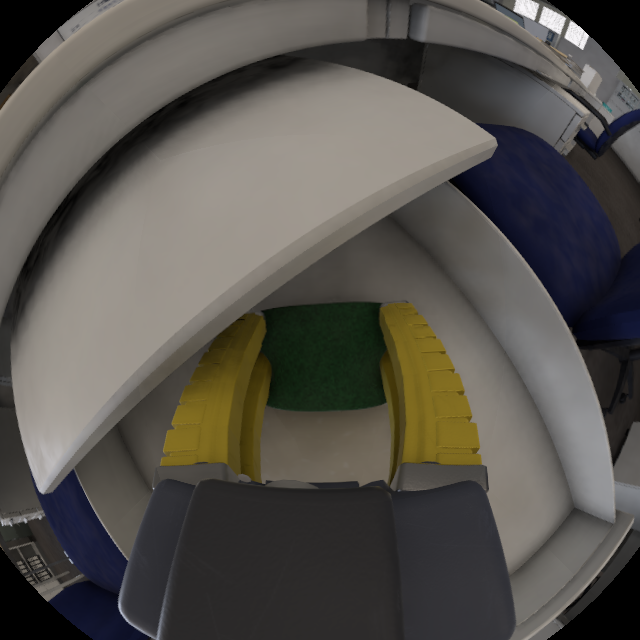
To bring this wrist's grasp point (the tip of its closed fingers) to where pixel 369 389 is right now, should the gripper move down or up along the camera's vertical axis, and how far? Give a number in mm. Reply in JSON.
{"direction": "down", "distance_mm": 28}

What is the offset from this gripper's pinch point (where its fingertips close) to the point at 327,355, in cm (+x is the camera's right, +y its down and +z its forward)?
(0.2, 0.8, -0.8)

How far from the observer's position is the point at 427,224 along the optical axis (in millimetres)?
159

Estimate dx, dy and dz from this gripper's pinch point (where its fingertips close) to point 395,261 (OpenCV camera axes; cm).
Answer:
(6.0, -6.1, 3.8)

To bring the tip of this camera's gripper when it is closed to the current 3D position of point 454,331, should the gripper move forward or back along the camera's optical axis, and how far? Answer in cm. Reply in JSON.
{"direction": "forward", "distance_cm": 2.0}

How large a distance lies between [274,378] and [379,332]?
7.0 centimetres

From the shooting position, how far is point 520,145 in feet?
0.82

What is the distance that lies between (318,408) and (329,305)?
6.3 cm

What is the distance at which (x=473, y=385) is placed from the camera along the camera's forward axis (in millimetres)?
154

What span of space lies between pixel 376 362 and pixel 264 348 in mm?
70

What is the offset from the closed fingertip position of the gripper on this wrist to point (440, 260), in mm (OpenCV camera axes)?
(97, -62, 27)

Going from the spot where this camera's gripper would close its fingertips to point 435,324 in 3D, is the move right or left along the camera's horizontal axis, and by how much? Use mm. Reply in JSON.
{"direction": "right", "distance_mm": 88}

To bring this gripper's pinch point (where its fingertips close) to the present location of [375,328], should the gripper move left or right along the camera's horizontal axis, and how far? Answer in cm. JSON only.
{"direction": "right", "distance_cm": 3.1}

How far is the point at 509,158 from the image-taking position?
0.24 metres

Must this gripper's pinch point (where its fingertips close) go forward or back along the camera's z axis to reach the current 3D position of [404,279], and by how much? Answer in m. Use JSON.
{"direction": "forward", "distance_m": 0.033}

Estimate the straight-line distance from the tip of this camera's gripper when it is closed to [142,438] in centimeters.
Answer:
20.4

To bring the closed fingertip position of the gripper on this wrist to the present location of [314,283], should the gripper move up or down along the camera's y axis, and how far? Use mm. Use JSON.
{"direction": "up", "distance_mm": 42}

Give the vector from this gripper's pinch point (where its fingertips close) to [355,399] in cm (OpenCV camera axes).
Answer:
(1.8, 3.3, -1.5)

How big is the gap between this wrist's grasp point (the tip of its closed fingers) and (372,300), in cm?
5.7

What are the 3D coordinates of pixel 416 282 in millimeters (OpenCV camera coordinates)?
(78, -30, 178)
